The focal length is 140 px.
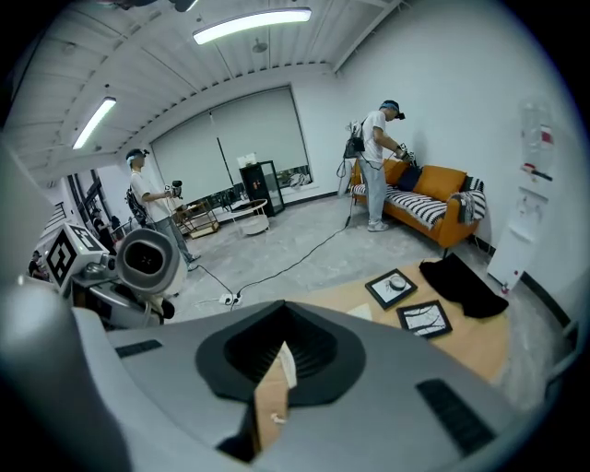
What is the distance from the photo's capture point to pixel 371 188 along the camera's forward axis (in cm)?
125.8

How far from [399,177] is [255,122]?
2715 millimetres

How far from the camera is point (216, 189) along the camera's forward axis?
9.310 feet

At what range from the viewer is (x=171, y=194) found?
1.24 m

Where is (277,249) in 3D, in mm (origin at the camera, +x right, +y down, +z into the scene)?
(-134, 168, 1629)

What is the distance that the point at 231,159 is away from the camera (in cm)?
259.9

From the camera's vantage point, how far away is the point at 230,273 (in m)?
1.43

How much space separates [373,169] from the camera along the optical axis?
114.2 cm

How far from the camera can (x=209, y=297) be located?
1.17m

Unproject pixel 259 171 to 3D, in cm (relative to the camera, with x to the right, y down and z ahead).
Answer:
(-50.6, -112.9, 229.6)

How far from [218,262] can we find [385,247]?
1930 mm

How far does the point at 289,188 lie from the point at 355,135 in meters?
1.83

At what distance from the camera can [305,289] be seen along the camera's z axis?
40.78 inches

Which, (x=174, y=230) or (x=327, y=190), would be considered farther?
(x=327, y=190)

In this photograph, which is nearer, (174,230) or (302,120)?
(174,230)

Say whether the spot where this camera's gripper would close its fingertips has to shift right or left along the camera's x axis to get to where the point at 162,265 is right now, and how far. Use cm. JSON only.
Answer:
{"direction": "left", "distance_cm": 12.0}

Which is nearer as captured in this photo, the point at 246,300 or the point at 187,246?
the point at 246,300

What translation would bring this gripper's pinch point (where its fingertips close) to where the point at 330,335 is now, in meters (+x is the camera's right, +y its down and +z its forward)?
(0.029, 0.000, -0.044)

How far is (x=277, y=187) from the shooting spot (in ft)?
8.80

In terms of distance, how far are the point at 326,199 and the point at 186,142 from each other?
3319 millimetres

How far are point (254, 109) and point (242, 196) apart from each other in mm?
1859

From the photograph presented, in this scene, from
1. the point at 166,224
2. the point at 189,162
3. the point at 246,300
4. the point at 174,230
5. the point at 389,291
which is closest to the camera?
the point at 389,291

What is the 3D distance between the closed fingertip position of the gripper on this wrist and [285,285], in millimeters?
1076

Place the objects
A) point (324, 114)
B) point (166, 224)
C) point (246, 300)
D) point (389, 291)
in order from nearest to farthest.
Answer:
point (389, 291)
point (246, 300)
point (166, 224)
point (324, 114)

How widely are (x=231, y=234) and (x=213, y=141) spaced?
2.02 m

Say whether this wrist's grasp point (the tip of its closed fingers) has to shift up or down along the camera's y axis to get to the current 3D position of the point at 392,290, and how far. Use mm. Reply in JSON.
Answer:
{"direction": "down", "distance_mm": 130}

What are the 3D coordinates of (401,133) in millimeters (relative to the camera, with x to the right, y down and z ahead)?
(1514, -1366, 1307)
